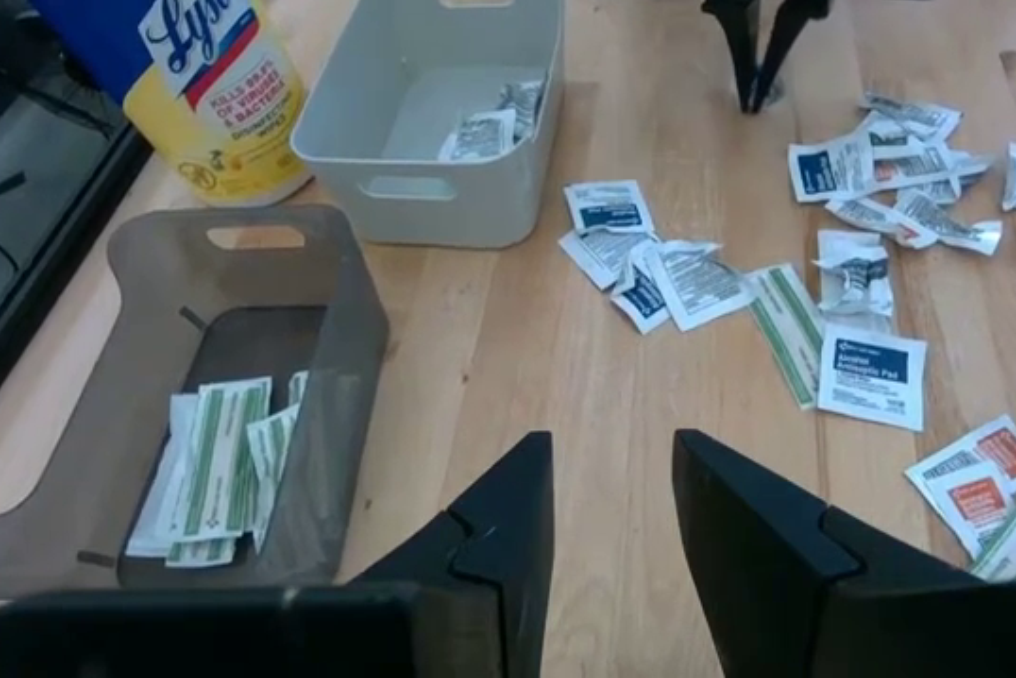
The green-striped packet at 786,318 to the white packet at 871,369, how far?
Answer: The distance separating the green-striped packet at 786,318 and the white packet at 871,369 is roughly 51 millimeters.
